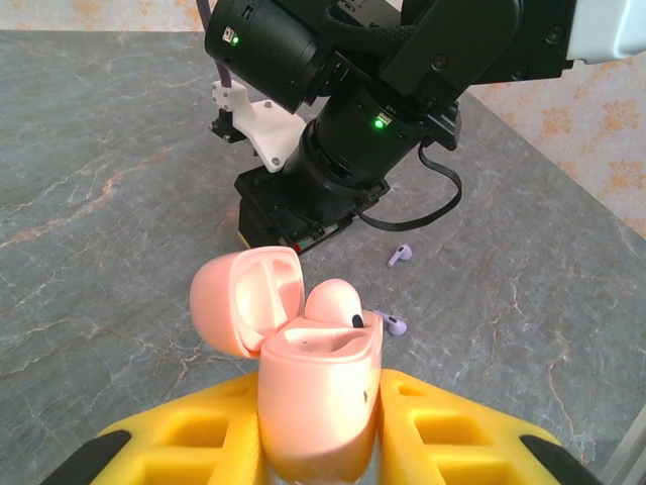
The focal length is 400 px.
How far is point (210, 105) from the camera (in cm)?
48.0
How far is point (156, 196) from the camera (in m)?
0.37
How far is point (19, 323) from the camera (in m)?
0.27
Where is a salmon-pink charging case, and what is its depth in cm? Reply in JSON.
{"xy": [321, 423], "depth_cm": 6.4}
